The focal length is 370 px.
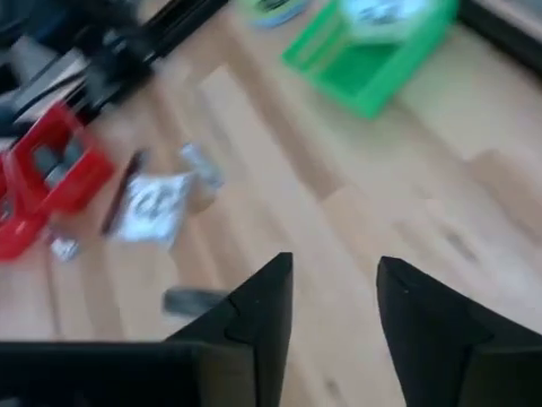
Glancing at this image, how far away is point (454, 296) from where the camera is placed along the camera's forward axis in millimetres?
73

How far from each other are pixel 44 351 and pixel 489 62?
402 mm

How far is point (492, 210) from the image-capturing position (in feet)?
0.944

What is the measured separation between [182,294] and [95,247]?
170 millimetres

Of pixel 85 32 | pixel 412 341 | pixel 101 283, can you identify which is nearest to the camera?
pixel 412 341

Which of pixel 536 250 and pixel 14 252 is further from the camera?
pixel 14 252

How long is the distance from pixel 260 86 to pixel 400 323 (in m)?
0.422

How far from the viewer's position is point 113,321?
0.440m

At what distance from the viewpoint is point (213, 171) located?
449 millimetres

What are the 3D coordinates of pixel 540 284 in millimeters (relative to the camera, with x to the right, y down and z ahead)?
(201, 60, 255)

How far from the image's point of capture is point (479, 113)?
1.050 feet

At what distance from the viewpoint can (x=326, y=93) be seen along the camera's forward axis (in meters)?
0.410

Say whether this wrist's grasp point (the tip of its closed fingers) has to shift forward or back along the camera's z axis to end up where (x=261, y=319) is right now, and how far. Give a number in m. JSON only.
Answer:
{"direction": "back", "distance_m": 0.042}

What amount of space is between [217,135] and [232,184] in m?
0.079

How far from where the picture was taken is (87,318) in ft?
1.514

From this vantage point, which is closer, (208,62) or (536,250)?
(536,250)

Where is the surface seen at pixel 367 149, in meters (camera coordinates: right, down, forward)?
(0.097, -0.054, 0.362)

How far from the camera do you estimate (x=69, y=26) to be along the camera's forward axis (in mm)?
502

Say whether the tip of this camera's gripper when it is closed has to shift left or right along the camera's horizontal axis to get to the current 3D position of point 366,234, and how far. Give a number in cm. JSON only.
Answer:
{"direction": "right", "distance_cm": 6.9}

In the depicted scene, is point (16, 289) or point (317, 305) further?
point (16, 289)

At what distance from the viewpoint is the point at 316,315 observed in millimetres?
328

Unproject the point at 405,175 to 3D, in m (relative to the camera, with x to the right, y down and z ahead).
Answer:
(0.126, -0.026, 0.333)

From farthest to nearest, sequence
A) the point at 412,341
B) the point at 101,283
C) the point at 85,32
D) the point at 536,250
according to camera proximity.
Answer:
the point at 85,32, the point at 101,283, the point at 536,250, the point at 412,341

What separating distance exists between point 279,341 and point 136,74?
59.0 cm

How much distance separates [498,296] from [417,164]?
132 millimetres

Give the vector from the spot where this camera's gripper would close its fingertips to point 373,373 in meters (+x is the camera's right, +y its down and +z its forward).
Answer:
(0.064, 0.119, 0.181)

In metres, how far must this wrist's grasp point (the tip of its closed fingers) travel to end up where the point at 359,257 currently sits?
0.231
